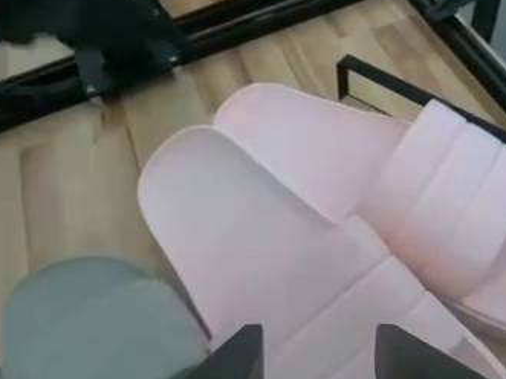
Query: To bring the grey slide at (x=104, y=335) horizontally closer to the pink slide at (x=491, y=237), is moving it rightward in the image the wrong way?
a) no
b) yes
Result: a)
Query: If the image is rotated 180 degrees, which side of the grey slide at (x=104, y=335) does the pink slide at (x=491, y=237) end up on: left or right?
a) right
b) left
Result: b)
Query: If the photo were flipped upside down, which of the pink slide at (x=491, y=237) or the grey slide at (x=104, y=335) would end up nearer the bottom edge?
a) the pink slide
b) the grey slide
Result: a)
